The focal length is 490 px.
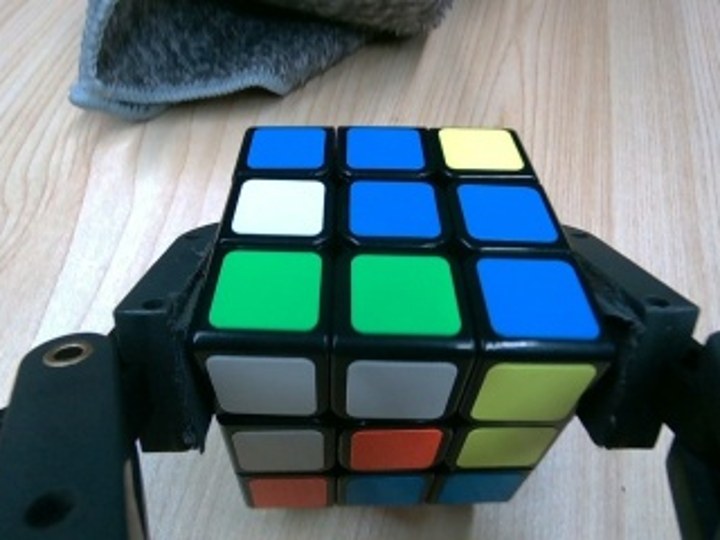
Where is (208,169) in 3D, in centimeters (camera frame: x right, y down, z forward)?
(-5.2, -3.4, 16.4)

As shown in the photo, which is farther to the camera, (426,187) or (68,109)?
(68,109)

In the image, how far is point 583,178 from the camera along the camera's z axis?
0.548ft

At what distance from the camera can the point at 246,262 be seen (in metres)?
0.076

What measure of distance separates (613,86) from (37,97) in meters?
0.221

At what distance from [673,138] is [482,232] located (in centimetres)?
14.1

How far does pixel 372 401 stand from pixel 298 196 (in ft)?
0.121

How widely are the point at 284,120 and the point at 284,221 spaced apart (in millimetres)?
107

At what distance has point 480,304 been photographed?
0.072 m

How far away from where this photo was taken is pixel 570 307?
7.3 cm

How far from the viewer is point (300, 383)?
72mm

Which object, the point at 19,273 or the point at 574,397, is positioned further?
the point at 19,273

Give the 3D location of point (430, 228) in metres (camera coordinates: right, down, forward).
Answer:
(0.012, -0.007, 0.082)

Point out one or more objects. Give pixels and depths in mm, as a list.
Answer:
- cube (392, 293): 73 mm

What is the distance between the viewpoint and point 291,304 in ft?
0.233

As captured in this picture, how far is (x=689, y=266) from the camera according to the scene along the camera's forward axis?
0.151 meters

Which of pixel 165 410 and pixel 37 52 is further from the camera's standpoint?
pixel 37 52

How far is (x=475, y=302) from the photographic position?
7.3 cm
